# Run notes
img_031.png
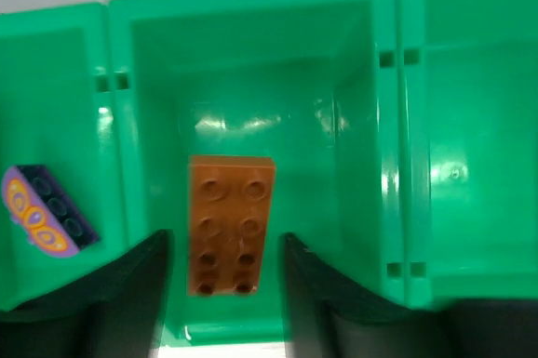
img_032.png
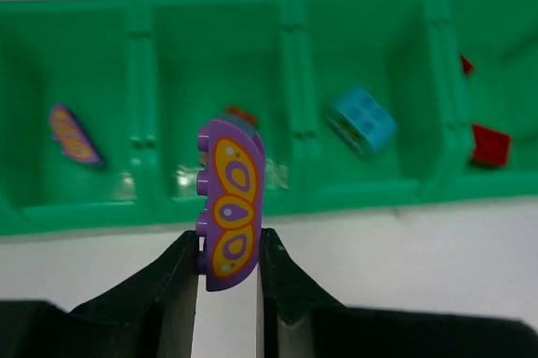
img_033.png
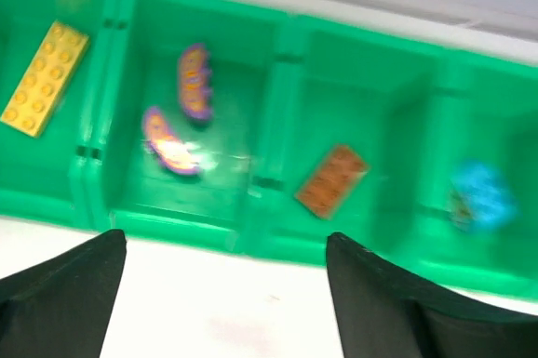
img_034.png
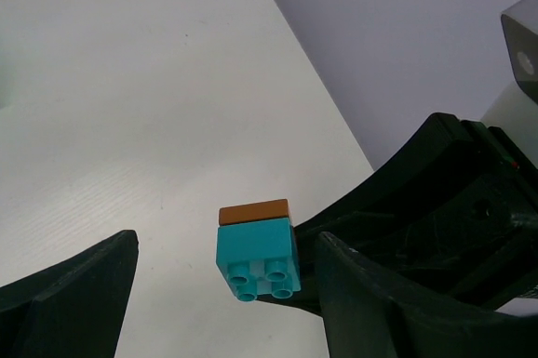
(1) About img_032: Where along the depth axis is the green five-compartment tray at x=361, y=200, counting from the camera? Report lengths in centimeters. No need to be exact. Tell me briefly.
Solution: I'd say 32 centimetres.
